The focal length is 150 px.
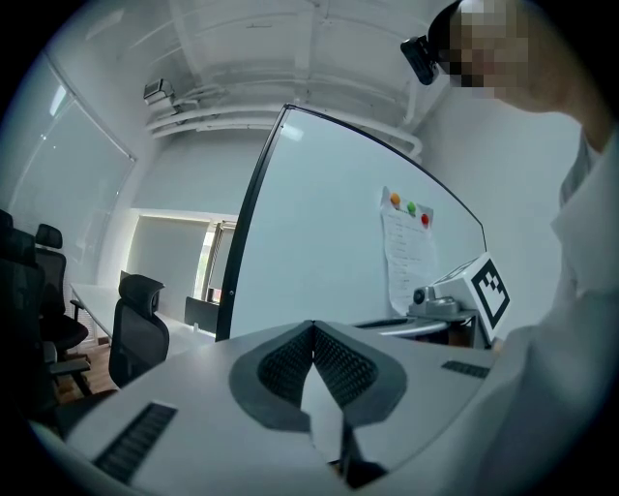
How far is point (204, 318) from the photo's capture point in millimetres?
940

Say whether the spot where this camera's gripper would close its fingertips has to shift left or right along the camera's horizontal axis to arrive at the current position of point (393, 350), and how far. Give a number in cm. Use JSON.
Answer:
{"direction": "right", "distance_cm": 3.1}

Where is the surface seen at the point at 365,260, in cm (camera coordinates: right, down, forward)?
(9.8, 2.2, 25.2)

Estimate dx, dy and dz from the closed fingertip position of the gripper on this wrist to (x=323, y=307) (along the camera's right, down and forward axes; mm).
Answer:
(12, 38, 104)

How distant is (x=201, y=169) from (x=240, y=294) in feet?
6.06

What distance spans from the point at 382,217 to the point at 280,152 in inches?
9.58

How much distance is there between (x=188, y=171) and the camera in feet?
4.18

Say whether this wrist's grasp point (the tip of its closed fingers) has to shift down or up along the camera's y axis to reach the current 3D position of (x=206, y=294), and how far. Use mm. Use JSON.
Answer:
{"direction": "down", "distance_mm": 389}

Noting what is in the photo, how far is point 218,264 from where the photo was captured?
128.8cm

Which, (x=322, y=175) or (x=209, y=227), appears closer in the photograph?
(x=322, y=175)

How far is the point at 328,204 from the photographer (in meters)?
0.25

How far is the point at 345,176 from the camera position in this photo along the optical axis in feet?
0.92

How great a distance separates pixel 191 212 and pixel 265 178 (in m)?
1.48

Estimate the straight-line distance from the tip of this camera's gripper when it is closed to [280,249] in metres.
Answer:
0.13

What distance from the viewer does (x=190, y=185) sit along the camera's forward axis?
48.99 inches

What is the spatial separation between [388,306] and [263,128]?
1882 mm

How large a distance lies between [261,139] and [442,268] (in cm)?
201.9

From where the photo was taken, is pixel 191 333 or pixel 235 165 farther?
pixel 235 165

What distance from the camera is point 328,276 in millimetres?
226

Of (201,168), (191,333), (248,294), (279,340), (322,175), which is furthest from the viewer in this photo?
(201,168)

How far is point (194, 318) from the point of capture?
0.93 meters

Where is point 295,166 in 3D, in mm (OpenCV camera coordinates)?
(-28, -154, 252)

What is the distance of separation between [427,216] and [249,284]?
45.9 cm

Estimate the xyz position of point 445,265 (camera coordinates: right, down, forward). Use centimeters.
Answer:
(39.4, 5.2, 33.6)

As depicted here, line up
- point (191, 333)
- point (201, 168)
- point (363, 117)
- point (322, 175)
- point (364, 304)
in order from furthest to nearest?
1. point (201, 168)
2. point (363, 117)
3. point (191, 333)
4. point (322, 175)
5. point (364, 304)

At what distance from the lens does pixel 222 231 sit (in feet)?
4.49
